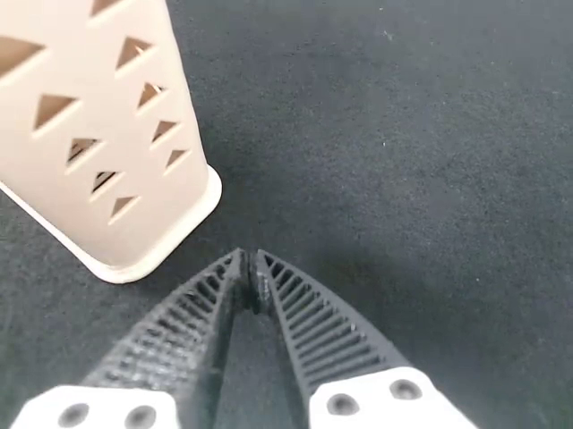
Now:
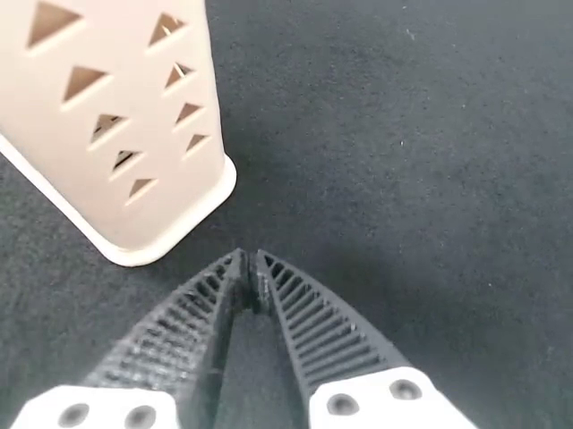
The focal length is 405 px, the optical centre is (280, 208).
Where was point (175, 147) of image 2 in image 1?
[154, 163]
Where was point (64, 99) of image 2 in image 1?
[35, 127]
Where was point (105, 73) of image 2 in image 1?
[74, 99]
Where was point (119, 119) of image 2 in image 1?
[93, 142]
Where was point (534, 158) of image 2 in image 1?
[517, 150]
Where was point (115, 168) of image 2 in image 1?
[94, 189]
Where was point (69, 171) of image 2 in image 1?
[47, 195]
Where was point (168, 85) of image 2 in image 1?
[141, 105]
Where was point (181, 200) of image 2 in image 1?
[166, 215]
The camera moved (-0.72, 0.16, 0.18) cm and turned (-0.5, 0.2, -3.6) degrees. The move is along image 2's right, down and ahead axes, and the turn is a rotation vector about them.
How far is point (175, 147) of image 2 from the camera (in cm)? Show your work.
In image 1: (154, 163)
Lens distortion: small
Corrected for the turn = (154, 163) rotated by (0.5, -0.2, 3.6) degrees = (156, 151)
Parallax in x = 156 - 175 = -19 px
Pixels from centre = 156 - 280 = -124 px
Depth = (focal length * move right - pixels from centre * move ahead) / parallax = (405 * (-0.72) - (-124) * 0.18) / (-19) = (-291.6 - (-22.32)) / (-19) = -269.28 / (-19) = 14.2 cm
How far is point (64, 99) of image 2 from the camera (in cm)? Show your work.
In image 1: (35, 127)
Lens distortion: small
Corrected for the turn = (35, 127) rotated by (0.5, -0.2, 3.6) degrees = (38, 108)
Parallax in x = 38 - 64 = -26 px
Pixels from centre = 38 - 280 = -242 px
Depth = (focal length * move right - pixels from centre * move ahead) / parallax = (405 * (-0.72) - (-242) * 0.18) / (-26) = (-291.6 - (-43.56)) / (-26) = -248.04 / (-26) = 9.5 cm
